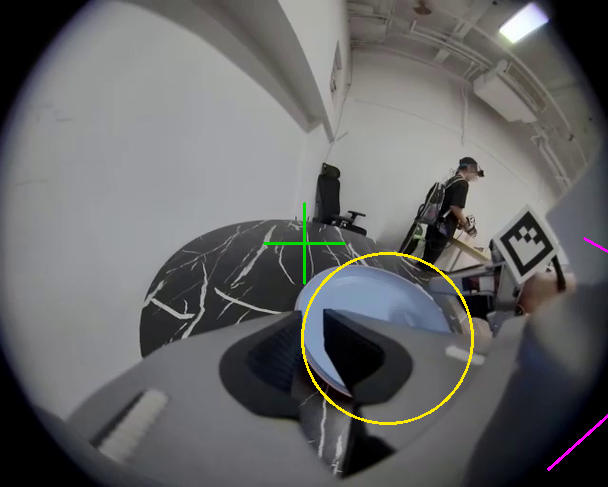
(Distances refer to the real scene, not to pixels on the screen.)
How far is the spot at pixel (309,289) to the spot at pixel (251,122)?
about 634mm

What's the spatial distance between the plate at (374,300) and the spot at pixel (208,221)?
about 517mm

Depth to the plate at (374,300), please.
about 227mm

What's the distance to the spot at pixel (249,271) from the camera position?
about 300mm

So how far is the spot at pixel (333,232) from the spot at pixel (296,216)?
about 766mm

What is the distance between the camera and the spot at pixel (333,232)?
about 638mm

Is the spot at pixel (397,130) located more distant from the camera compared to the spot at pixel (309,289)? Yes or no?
yes

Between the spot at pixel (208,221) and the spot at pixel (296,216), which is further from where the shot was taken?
the spot at pixel (296,216)

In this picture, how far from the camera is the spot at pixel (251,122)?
about 449mm

